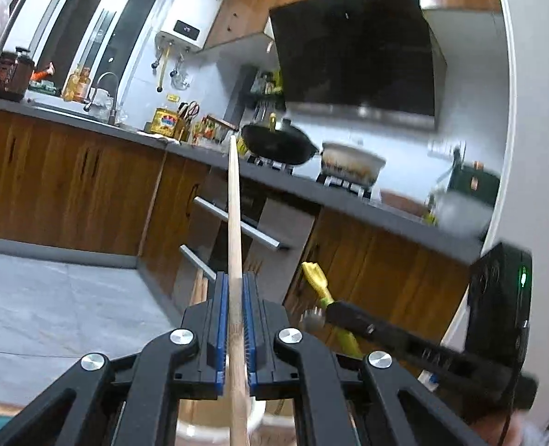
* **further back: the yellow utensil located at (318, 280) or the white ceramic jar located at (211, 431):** the yellow utensil
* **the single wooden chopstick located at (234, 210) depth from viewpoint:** 0.156 m
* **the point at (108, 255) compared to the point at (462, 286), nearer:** the point at (462, 286)
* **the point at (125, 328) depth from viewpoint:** 1.034 m
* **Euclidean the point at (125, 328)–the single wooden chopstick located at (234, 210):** 1.159 m
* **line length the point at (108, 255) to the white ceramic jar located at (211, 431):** 1.571 m
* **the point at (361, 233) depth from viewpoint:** 0.652 m
